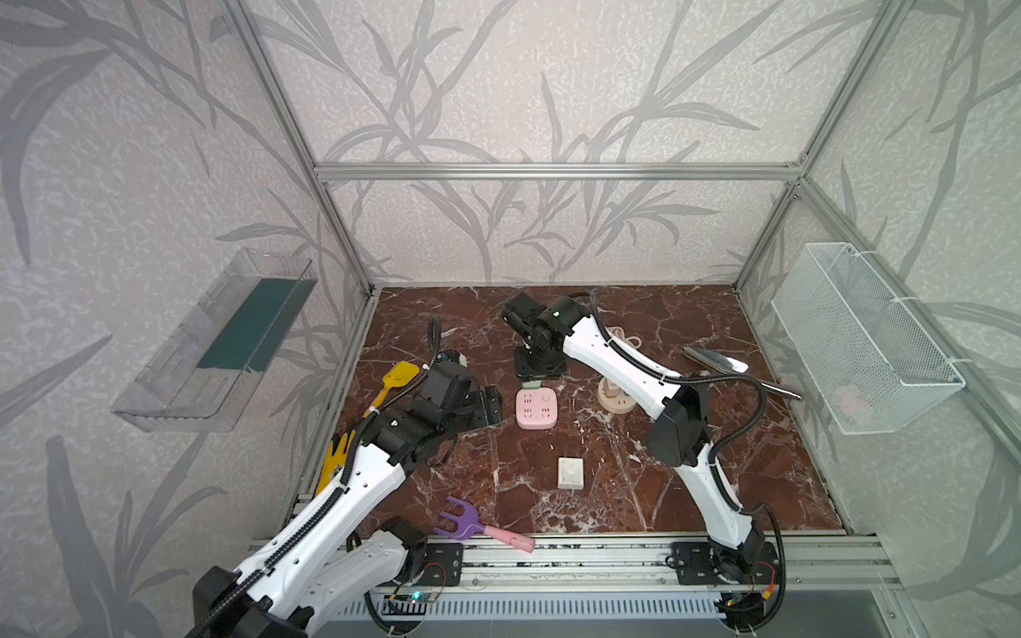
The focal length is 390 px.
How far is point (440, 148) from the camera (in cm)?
94.0
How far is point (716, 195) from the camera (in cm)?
105.7
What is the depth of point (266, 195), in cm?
83.4
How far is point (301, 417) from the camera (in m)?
0.949
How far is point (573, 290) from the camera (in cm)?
123.6
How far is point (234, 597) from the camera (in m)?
0.378
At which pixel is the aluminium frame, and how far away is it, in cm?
(810, 562), 76.9 cm
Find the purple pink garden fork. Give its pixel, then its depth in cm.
(468, 527), 78.0 cm
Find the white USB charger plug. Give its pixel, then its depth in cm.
(570, 471), 84.4 cm
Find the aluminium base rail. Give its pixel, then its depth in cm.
(812, 565), 76.7 cm
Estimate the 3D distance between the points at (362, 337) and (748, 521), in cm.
102.6
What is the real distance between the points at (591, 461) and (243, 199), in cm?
90.4
